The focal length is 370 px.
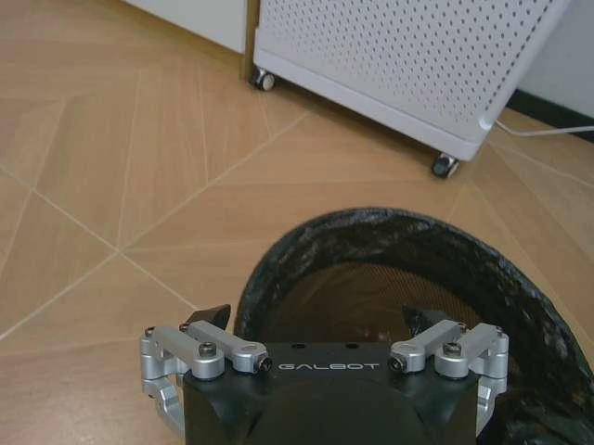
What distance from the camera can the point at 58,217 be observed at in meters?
0.573

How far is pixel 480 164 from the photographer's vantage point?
862 mm

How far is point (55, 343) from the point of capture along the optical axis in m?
0.449

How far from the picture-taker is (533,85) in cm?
101.8

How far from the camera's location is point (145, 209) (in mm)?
611

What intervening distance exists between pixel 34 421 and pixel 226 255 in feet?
0.991

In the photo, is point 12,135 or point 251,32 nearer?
point 12,135

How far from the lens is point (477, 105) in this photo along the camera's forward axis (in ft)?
2.216

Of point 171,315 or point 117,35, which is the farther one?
point 117,35

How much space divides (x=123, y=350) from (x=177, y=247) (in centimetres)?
17.2

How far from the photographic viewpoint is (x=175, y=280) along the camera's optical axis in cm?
53.3

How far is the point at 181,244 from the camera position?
1.893 ft

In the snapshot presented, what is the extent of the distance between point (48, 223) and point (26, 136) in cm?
23.9

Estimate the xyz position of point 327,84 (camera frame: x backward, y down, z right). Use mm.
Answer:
(-822, -323, 65)

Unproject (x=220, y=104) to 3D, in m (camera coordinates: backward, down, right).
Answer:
(-0.856, -0.291, -0.183)

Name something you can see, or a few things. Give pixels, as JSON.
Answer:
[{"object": "bin", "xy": [408, 279]}]

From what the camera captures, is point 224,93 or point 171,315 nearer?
point 171,315

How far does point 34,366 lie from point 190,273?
0.214 m
